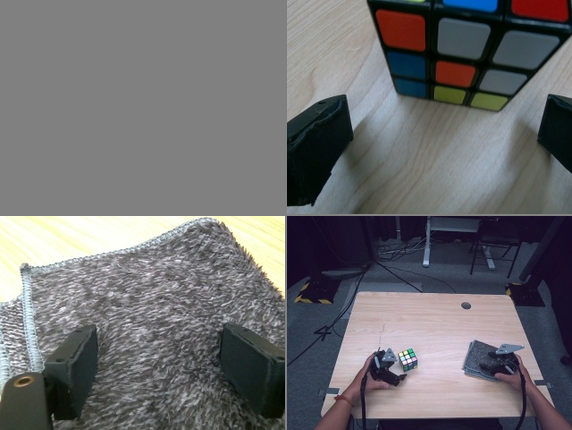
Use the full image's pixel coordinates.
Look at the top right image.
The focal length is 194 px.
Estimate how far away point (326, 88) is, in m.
0.106
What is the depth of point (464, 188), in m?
0.087
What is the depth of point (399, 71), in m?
0.082
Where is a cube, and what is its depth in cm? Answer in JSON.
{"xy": [470, 49], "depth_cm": 6.2}
